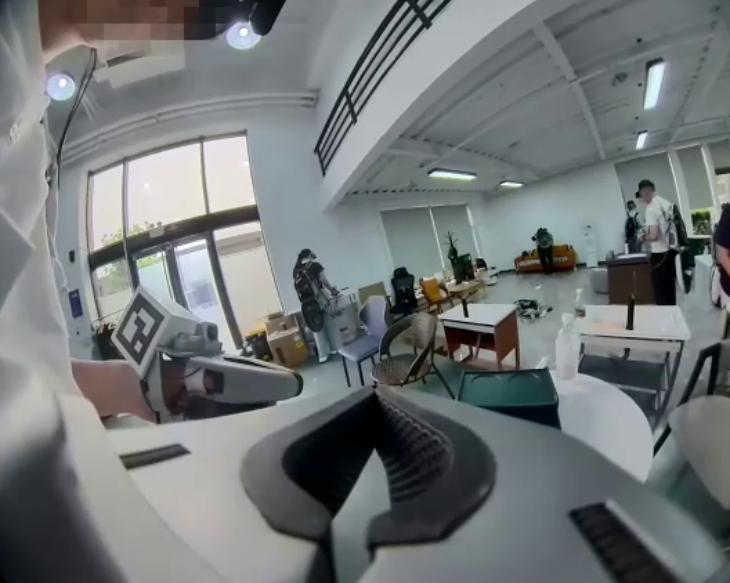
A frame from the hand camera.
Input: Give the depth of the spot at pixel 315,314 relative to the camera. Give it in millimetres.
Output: The depth is 2702 mm.
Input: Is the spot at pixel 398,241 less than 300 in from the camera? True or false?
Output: True
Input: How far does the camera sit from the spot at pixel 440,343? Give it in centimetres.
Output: About 265.5 cm from the camera.
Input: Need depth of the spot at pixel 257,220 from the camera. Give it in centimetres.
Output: The spot at pixel 257,220 sits about 363.7 cm away.
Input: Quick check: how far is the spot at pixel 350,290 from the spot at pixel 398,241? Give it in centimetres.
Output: roughly 174.7 cm
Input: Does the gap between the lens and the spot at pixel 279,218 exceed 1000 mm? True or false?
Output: True
